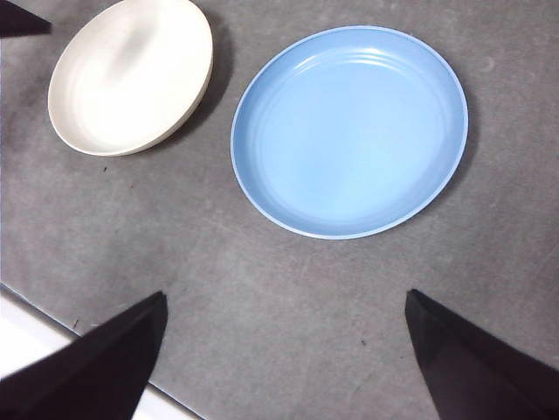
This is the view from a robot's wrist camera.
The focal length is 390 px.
> wrist view, how much up or down to line the jaws with the blue plate located at (350, 132)?
Moving 7 mm up aligns it.
> wrist view, how much up or down to line the jaws with the white plate located at (130, 74)?
About 51 mm up.
> how far left-right is the white plate located at (130, 74) relative to the hand
For the white plate located at (130, 74): 176 mm left.
